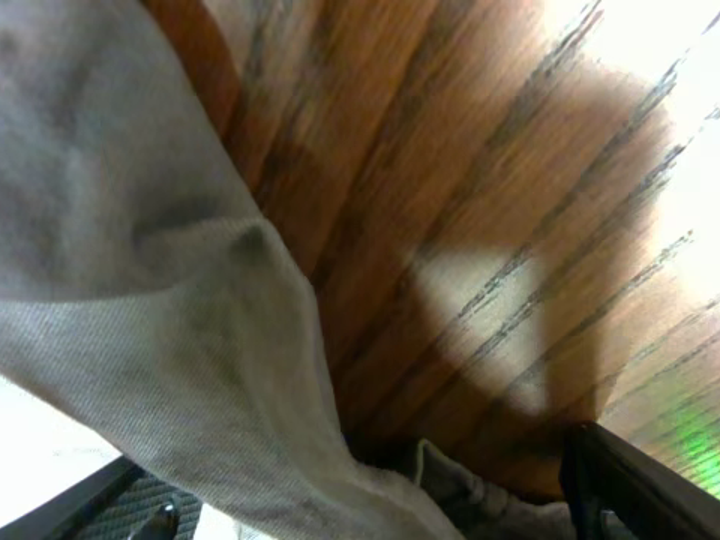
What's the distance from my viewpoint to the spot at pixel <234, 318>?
Depth: 6.5 centimetres.
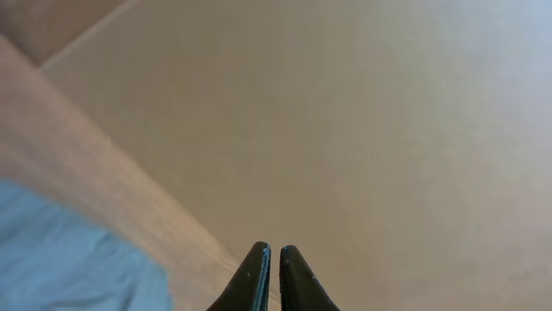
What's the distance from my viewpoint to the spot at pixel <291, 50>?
Depth: 33.8 centimetres.
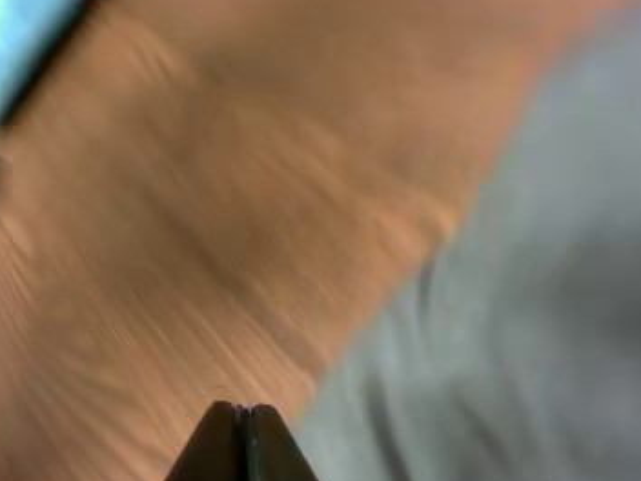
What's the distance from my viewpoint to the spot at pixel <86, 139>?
Depth: 34.4 centimetres.
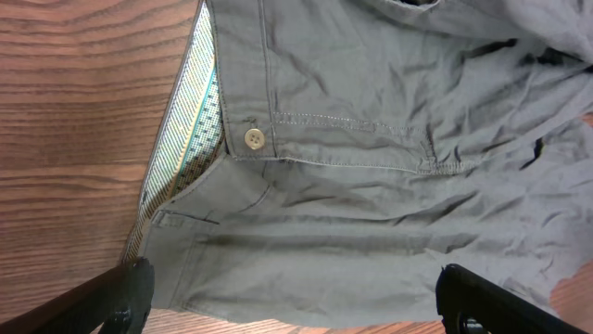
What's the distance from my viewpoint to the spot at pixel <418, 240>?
Depth: 30.2 centimetres.
